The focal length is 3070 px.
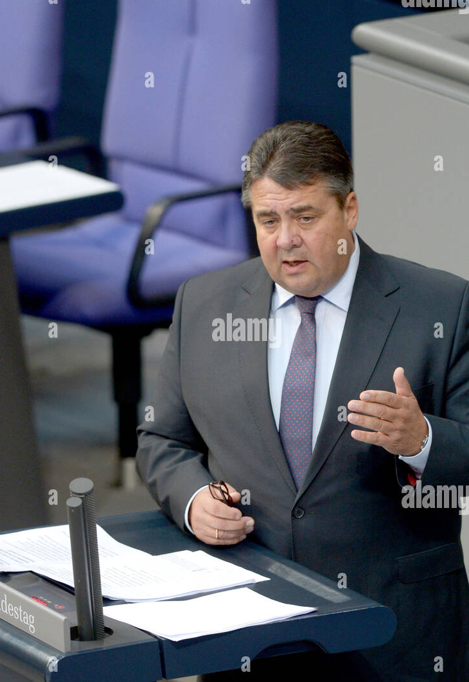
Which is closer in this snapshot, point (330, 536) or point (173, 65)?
point (330, 536)

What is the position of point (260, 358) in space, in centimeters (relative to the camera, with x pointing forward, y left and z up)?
(458, -4, -3)

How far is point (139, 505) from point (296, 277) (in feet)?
16.6

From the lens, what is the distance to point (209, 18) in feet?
28.9

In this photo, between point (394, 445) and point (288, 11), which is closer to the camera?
point (394, 445)

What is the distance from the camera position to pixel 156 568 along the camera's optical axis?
437cm

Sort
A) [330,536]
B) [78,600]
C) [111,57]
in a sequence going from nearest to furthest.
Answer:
[78,600], [330,536], [111,57]

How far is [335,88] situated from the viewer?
10.1 m

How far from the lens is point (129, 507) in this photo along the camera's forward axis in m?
9.36

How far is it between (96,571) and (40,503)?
397cm

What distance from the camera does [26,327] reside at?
12.2 m

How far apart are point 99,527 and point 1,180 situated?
11.3 ft

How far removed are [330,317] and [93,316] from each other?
409cm

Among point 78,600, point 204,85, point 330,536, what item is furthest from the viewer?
point 204,85

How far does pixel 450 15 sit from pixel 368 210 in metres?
0.51

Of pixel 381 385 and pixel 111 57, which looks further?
pixel 111 57

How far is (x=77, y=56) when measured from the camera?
12.1 meters

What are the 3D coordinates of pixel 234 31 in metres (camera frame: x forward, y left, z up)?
(8.58, 0.00, 0.86)

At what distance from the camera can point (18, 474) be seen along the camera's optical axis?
7723 mm

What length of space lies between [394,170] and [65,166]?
721 centimetres

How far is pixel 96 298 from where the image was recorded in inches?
340

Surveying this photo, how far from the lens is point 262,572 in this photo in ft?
14.3

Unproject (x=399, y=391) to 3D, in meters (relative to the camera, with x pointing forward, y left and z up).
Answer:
(4.12, -0.22, -0.07)
